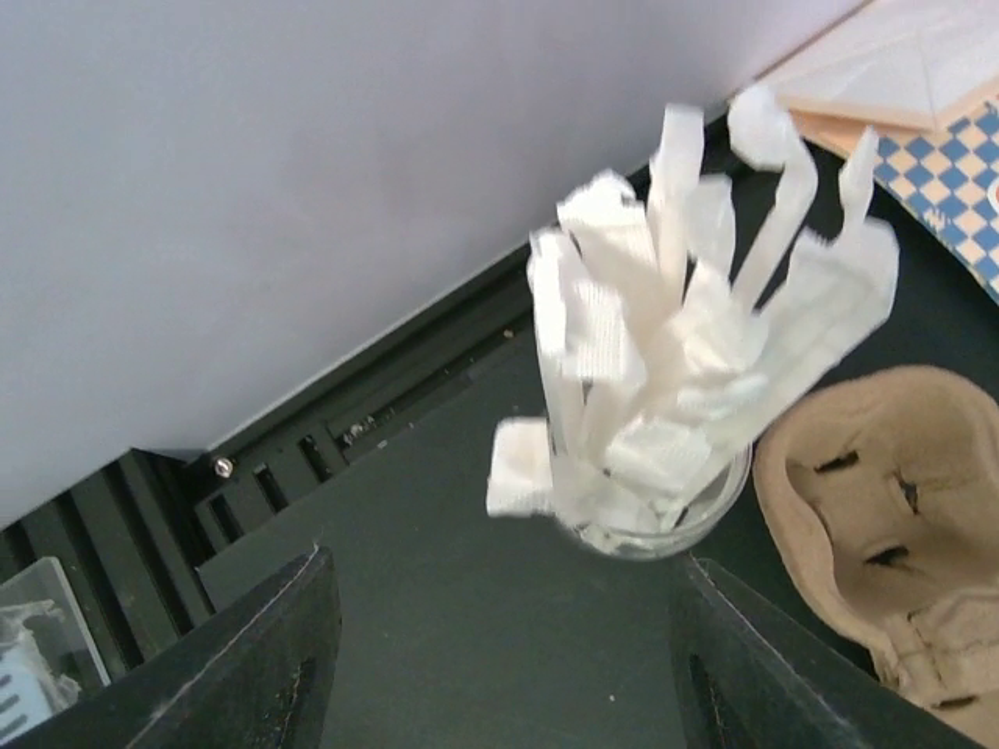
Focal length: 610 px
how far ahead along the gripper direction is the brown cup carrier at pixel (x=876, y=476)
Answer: Still 6.6 inches.
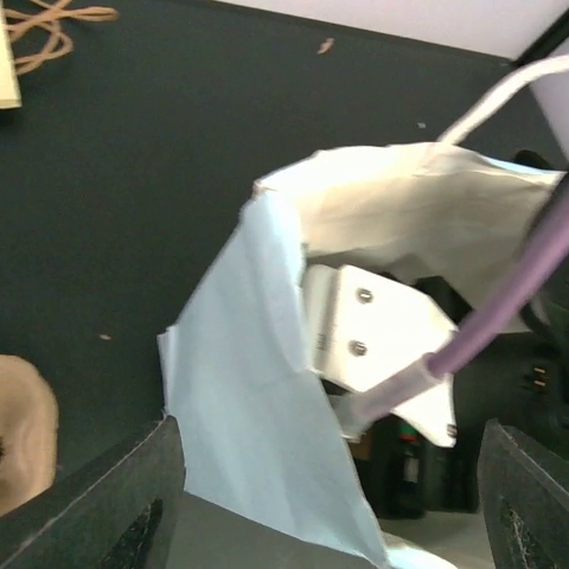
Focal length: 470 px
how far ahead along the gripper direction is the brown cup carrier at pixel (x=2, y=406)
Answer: Still 6.0 inches.
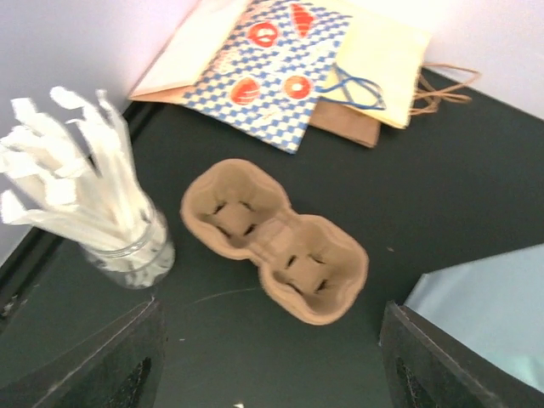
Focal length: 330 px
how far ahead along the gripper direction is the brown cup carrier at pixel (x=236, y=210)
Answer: Still 11.6 inches.
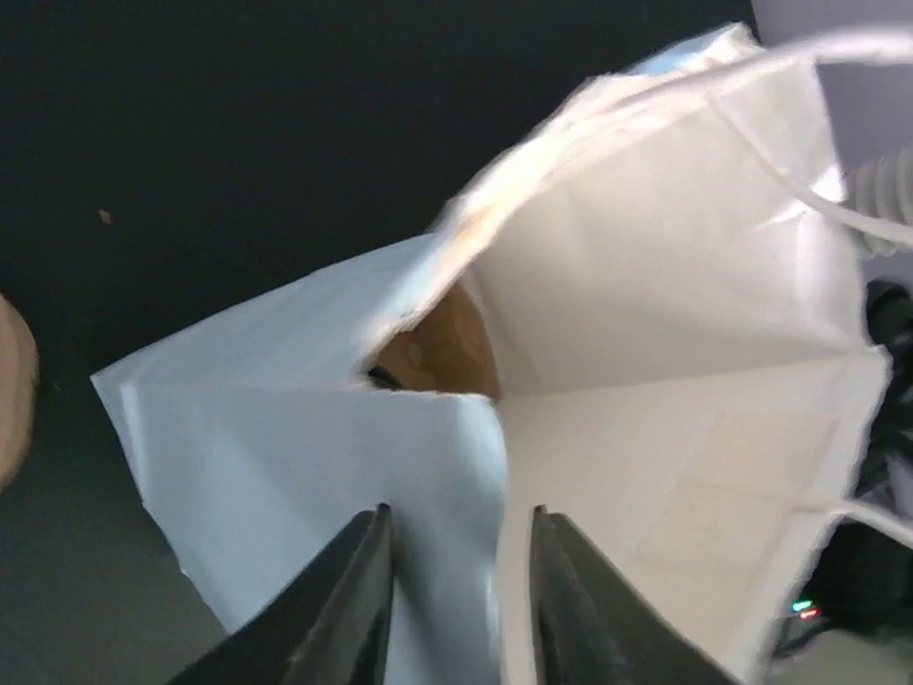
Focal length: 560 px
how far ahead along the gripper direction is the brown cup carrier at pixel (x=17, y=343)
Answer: Still 5.5 inches.
